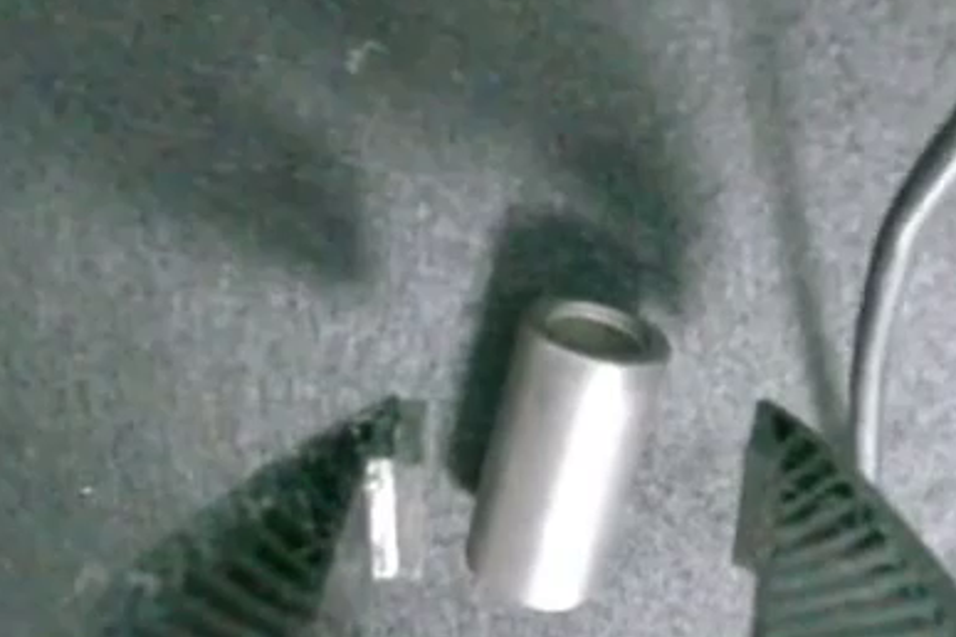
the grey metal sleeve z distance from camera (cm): 17
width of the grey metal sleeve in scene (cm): 2
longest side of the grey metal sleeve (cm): 5
